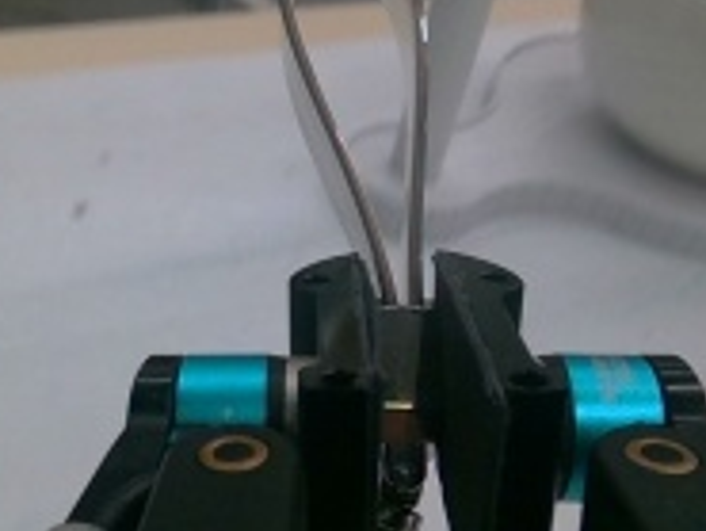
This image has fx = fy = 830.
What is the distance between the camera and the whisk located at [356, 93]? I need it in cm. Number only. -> 38.6
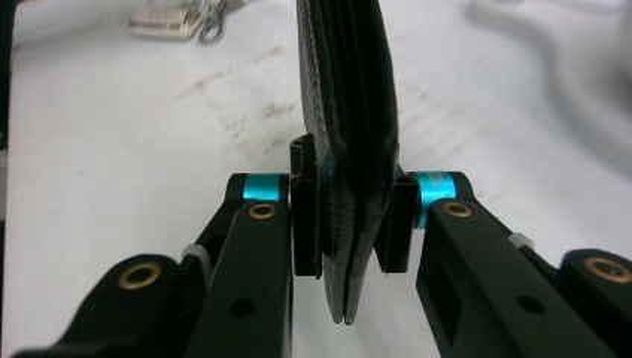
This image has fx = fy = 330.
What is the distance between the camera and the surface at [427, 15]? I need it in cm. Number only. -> 27.8
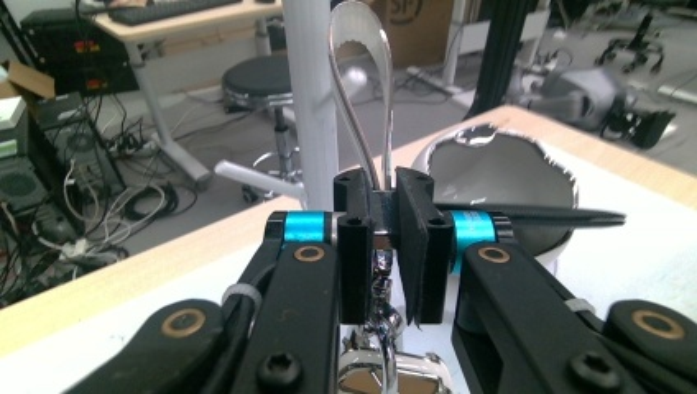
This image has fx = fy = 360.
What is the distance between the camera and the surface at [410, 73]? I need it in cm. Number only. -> 249.7
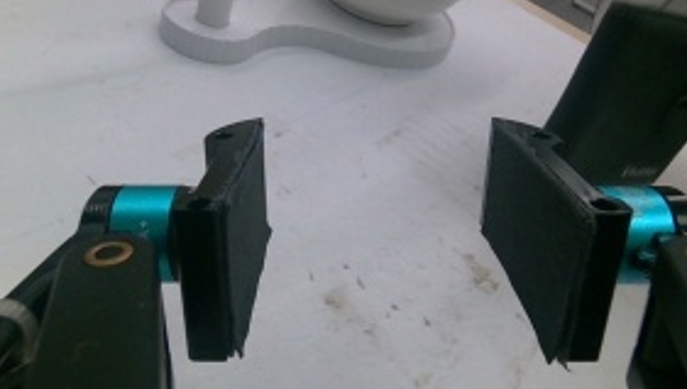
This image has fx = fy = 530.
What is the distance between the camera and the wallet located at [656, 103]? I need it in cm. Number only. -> 26.8
